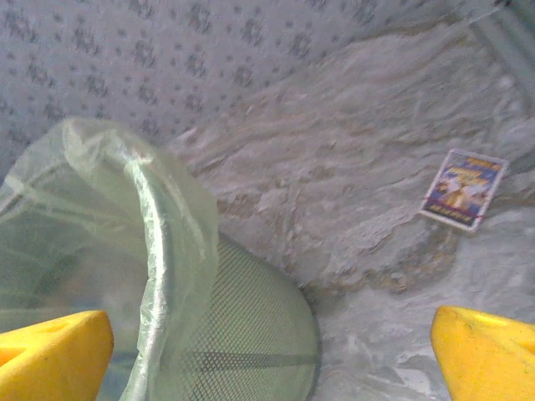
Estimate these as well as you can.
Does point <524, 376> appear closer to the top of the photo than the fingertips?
no
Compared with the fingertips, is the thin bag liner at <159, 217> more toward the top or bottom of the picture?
top
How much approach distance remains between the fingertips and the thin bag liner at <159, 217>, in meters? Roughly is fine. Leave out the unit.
0.09
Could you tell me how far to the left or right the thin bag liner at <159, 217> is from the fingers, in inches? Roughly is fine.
2 left
